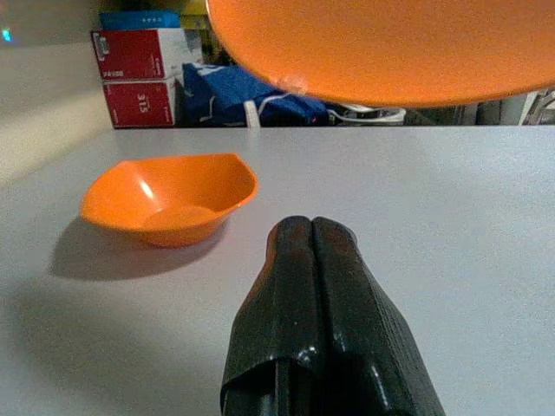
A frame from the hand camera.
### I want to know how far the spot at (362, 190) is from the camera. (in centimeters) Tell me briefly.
Estimated at 49.2 cm.

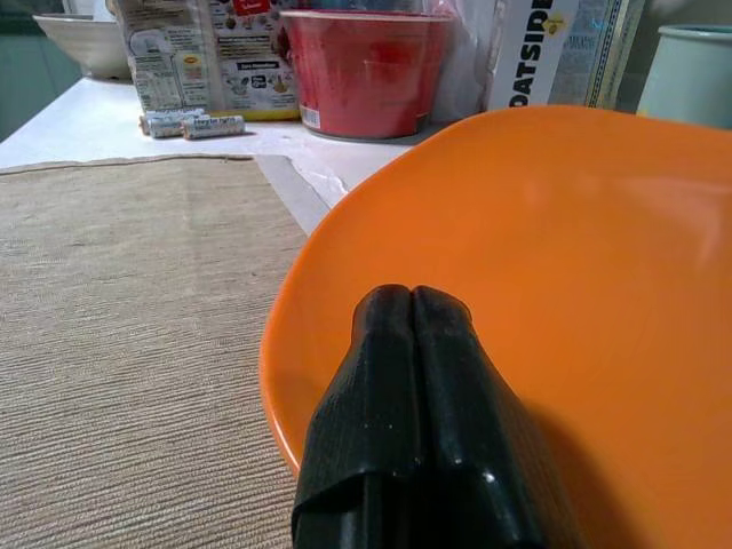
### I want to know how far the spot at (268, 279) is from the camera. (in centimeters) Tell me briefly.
Estimated at 17.5 cm.

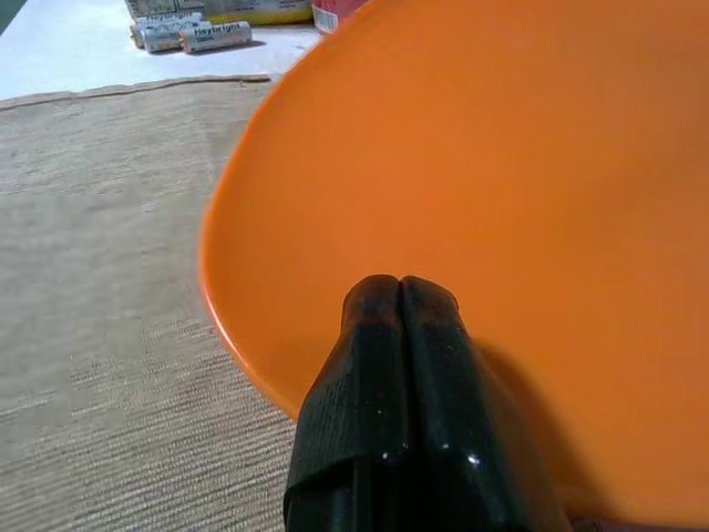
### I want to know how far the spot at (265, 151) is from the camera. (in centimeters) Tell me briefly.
Estimated at 16.4 cm.

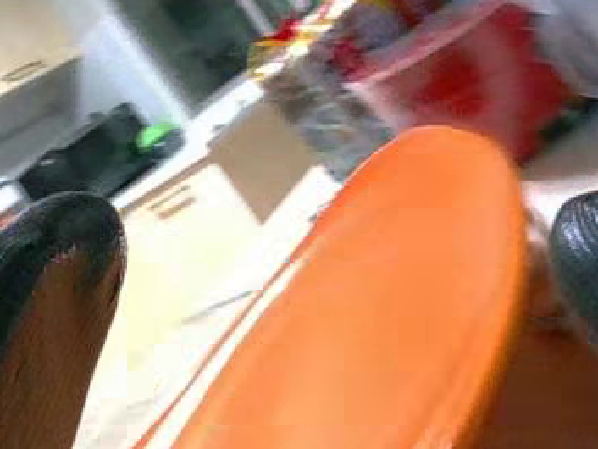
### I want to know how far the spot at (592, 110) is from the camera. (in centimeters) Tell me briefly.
Estimated at 35.0 cm.

